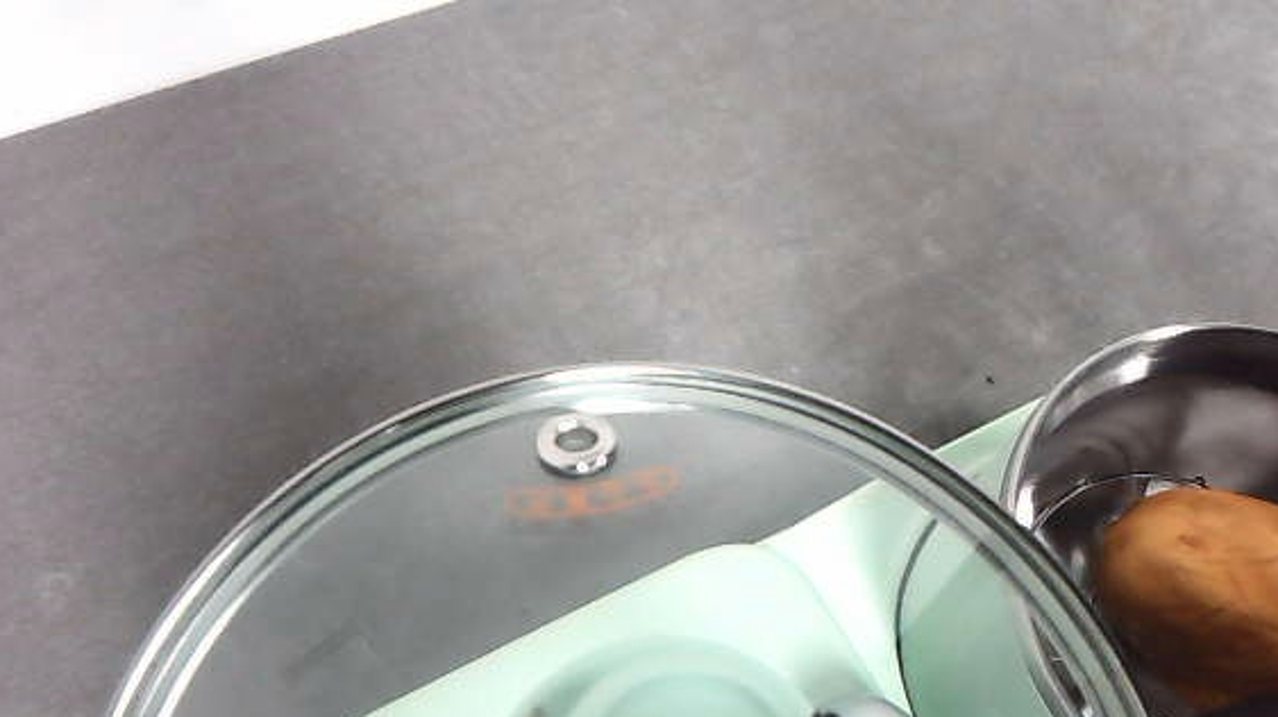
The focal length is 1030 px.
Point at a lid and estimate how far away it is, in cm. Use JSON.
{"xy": [659, 604], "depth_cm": 30.3}
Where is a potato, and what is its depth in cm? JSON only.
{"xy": [1240, 604], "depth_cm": 28.1}
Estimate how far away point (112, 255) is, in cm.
41.9
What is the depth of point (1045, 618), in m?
0.17
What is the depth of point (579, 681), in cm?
11.8
